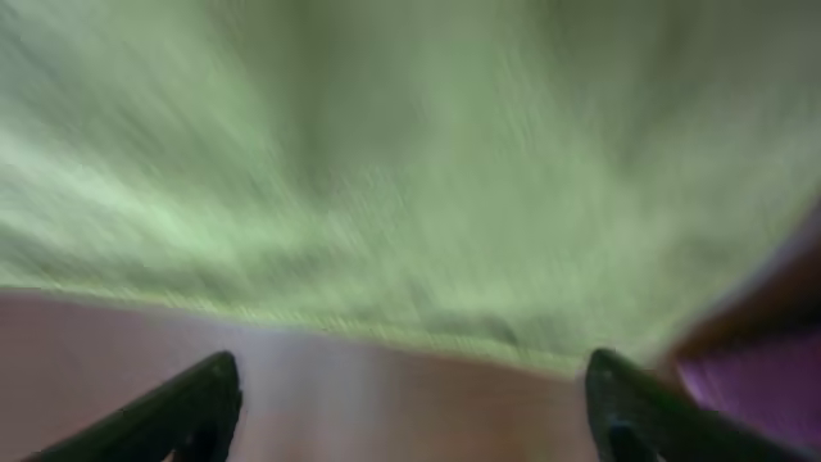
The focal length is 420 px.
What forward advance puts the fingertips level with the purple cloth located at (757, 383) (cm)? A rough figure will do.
7 centimeters.

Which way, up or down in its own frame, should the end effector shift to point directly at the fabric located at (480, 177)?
Up.

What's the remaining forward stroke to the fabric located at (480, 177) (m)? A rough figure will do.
0.05 meters.

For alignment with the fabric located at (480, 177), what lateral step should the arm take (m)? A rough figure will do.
Right: 0.02 meters.

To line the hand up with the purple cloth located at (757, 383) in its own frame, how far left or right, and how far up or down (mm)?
Right: 154 millimeters / down: 66 millimeters.

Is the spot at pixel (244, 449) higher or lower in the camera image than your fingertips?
Lower.

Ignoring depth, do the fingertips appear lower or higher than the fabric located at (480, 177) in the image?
Lower.

